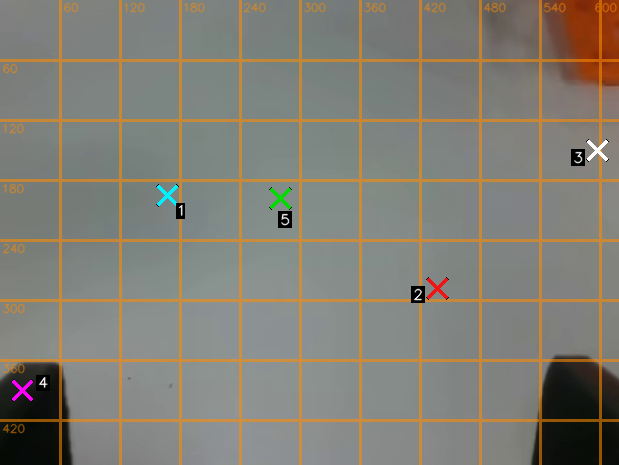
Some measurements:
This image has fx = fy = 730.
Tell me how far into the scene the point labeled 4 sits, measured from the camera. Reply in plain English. About 4.1 inches.
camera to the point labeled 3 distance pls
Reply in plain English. Somewhere near 14.3 inches.
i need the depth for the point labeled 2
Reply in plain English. 12.9 inches, roughly.
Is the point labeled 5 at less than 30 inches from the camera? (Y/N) Y
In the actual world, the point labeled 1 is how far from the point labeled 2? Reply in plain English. Around 5.1 inches.
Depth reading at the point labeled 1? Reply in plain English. Approximately 13.2 inches.
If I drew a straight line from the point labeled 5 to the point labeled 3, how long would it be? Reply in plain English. ~6.2 inches
